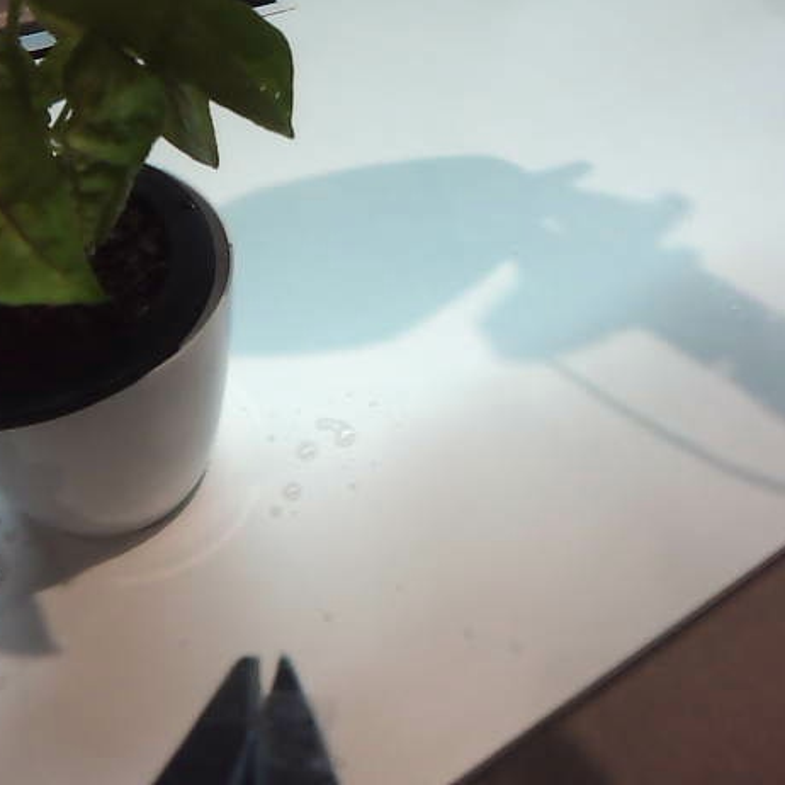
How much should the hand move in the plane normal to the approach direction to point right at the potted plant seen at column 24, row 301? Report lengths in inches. Before approaching the potted plant seen at column 24, row 301, the arm must first move 2 in to the left and 1 in up.
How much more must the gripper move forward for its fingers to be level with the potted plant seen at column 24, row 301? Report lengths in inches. The forward distance from the fingertips along the gripper's pointing direction to the potted plant seen at column 24, row 301 is 3 in.
